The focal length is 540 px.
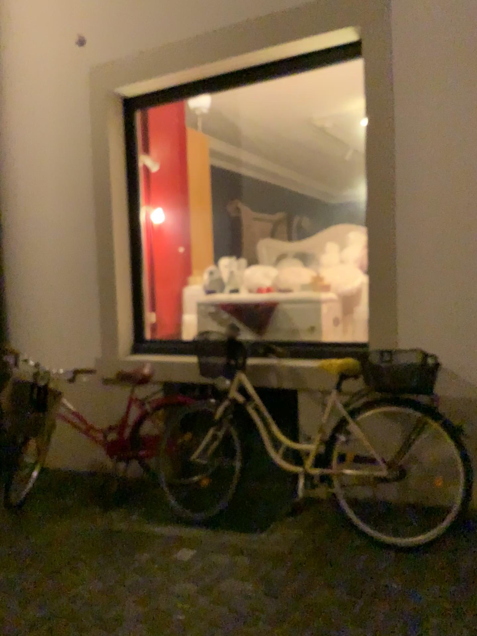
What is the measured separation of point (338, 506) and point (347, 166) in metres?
1.98

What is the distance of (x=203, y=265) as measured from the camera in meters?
4.28

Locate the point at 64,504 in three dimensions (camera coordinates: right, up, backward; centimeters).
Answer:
(-112, -126, -349)

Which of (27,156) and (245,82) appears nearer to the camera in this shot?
(245,82)

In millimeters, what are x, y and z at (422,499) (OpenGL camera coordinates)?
(961, -979, -2793)

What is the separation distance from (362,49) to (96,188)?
206 cm

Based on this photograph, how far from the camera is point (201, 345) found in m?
3.32

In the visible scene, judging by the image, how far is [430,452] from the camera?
115 inches

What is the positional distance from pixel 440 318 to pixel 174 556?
186 centimetres

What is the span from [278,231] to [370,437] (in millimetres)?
1443

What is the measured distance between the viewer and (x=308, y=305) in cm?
355

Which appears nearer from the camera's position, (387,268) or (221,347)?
(387,268)

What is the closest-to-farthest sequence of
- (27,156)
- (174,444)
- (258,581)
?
(258,581) → (174,444) → (27,156)

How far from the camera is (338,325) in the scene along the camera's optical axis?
345 cm

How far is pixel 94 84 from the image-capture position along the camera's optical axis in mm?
3924

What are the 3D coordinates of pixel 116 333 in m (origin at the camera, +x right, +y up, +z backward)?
(-0.90, -0.16, -4.02)

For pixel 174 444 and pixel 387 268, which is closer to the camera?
pixel 387 268

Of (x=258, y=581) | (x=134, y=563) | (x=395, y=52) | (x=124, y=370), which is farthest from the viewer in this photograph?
(x=124, y=370)

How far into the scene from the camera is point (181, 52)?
3561 millimetres

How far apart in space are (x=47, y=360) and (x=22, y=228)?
3.56ft

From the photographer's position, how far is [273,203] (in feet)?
11.7

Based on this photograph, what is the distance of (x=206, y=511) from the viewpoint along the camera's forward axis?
3.11 meters

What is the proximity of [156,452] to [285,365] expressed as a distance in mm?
1080
